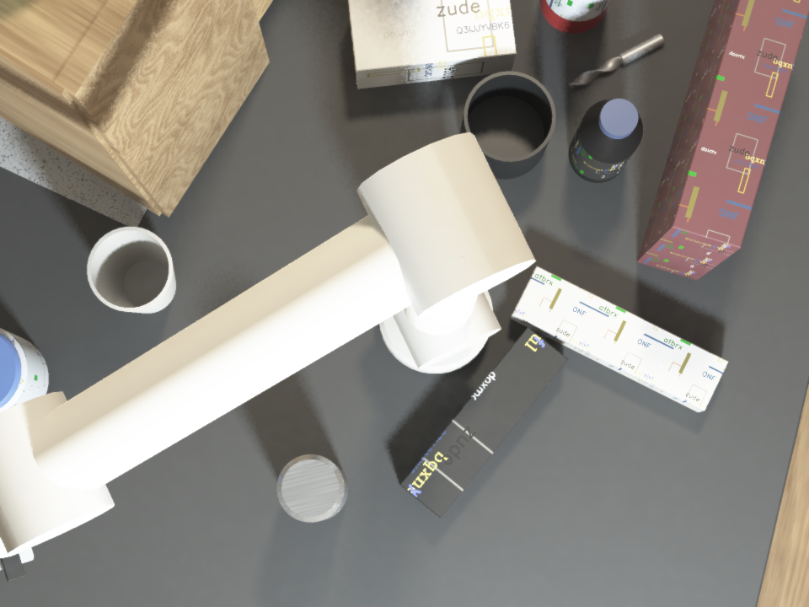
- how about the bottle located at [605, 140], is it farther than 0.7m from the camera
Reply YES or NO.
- YES
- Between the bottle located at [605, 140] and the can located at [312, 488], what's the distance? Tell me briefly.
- ~0.36m
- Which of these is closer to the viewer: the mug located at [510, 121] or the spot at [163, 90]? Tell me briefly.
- Should be the spot at [163, 90].
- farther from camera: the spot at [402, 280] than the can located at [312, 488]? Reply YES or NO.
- NO
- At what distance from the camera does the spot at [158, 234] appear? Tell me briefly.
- I'd say 1.56m.
